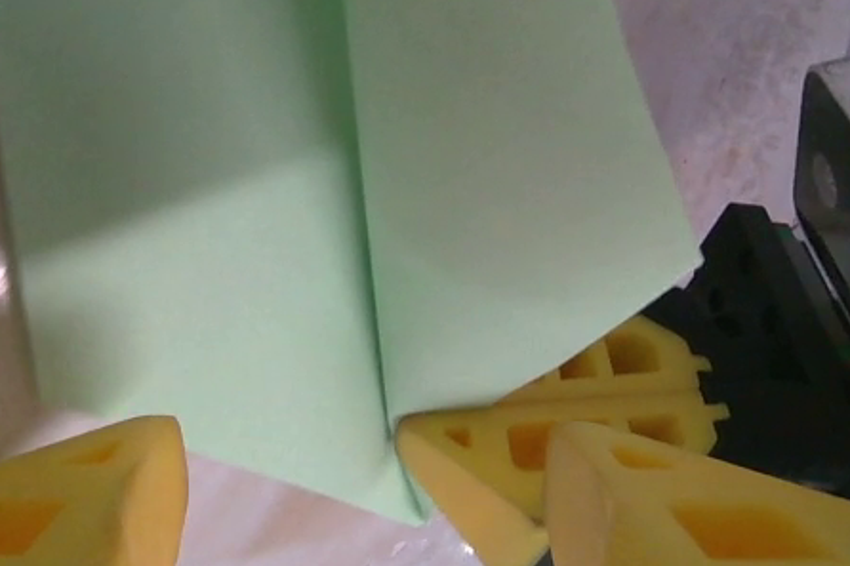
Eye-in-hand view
1. If the jaws kept going straight ahead, would they pass within 30 millimeters of the paper at 202,100?
a: No
b: Yes
a
